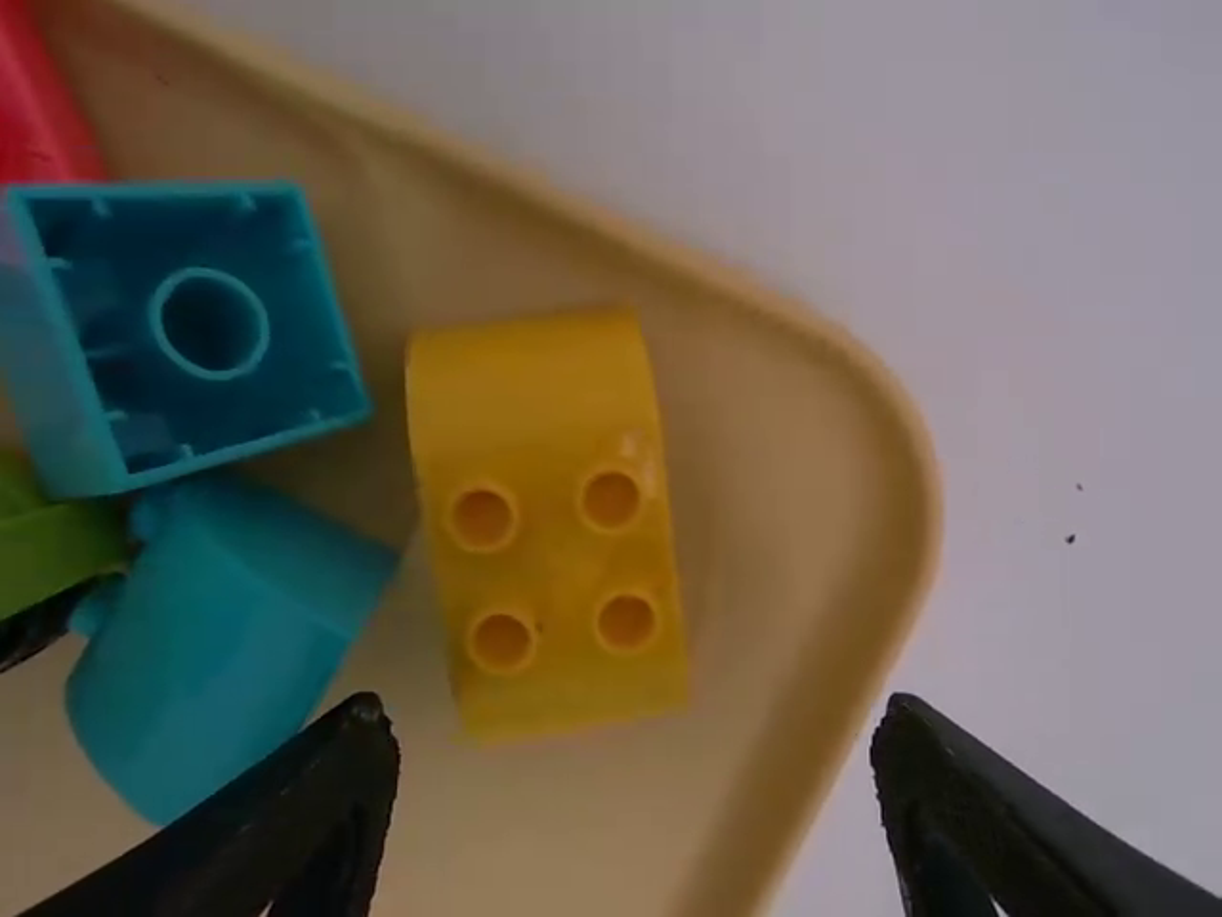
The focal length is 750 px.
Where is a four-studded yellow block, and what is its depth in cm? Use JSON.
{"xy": [564, 537], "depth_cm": 9.7}
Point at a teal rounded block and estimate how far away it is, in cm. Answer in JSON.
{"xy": [231, 633], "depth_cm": 9.0}
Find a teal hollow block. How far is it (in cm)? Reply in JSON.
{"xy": [212, 335], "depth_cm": 9.4}
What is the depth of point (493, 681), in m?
0.098
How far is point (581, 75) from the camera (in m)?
0.109
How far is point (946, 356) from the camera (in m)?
0.122
